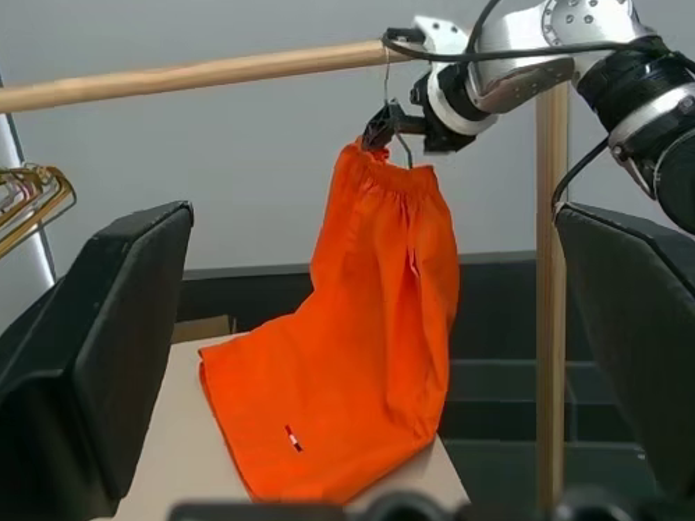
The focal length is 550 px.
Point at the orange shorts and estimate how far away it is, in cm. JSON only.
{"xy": [326, 399], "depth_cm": 52.0}
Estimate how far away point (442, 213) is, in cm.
49.1
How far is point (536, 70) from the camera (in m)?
0.38
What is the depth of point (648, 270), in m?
0.08
